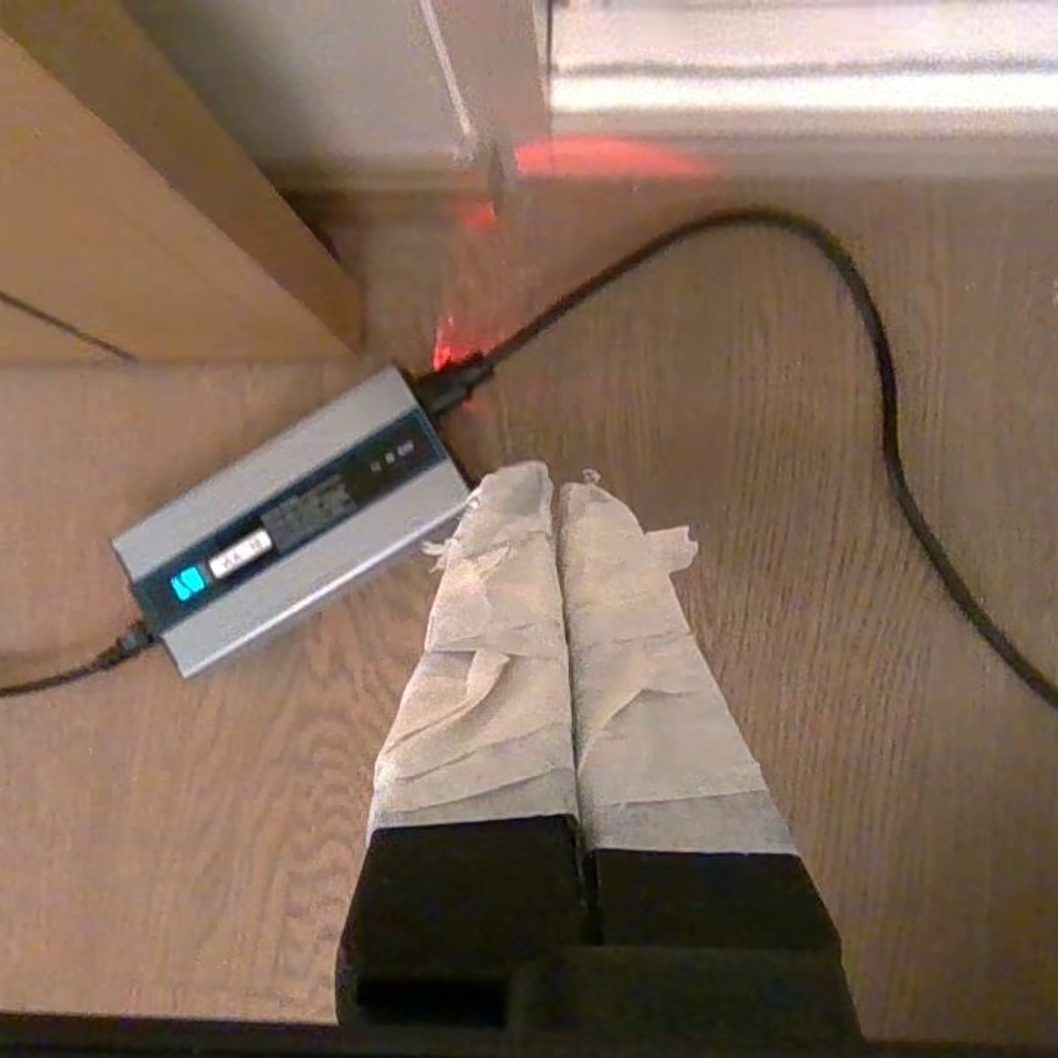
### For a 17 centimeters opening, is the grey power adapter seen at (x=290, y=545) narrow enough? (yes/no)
yes

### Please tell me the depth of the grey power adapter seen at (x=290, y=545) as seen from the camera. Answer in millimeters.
598

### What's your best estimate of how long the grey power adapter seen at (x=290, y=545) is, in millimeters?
223

